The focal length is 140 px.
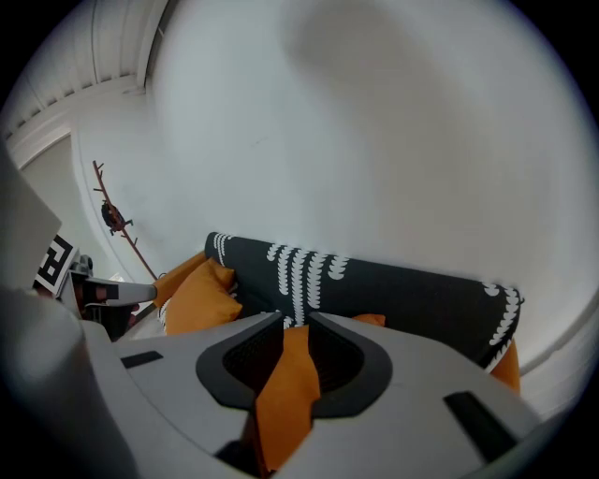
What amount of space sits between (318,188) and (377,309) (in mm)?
348

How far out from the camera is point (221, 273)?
0.743 m

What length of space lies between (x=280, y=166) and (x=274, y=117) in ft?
0.449

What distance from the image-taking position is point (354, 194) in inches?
12.00

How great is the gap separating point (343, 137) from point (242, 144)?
1.136 feet

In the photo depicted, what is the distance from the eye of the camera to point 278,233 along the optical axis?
523 millimetres

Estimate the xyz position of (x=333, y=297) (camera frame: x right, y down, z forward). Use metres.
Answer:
(0.100, 0.163, 0.391)

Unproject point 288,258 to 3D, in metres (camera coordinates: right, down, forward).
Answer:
(-0.037, 0.060, 0.484)

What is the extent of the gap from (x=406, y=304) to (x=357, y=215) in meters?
0.248

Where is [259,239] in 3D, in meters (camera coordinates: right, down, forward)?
(-0.174, -0.010, 0.604)

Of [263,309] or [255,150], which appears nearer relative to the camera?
[255,150]

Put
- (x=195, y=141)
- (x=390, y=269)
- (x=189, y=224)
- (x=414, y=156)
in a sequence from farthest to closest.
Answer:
(x=189, y=224) → (x=195, y=141) → (x=390, y=269) → (x=414, y=156)

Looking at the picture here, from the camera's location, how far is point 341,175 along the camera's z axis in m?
0.300

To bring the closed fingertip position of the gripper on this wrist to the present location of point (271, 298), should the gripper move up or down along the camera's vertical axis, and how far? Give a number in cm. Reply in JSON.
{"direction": "down", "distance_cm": 20.3}

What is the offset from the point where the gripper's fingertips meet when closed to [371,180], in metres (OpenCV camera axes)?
(0.159, -0.183, 0.162)

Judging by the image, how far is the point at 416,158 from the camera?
196 mm

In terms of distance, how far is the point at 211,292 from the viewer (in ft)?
1.735

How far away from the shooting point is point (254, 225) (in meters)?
0.587

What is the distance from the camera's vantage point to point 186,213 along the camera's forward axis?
115.3cm

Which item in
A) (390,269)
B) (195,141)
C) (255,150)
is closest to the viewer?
(390,269)

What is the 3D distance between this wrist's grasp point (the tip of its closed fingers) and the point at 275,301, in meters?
0.528

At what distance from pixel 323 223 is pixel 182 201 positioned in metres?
1.397

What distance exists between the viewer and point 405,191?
23.7 centimetres

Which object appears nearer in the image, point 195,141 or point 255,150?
point 255,150

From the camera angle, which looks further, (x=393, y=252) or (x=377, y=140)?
(x=393, y=252)

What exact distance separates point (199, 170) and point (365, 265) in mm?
941

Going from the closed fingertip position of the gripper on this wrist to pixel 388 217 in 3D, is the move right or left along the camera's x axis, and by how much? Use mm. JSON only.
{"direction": "right", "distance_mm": 207}
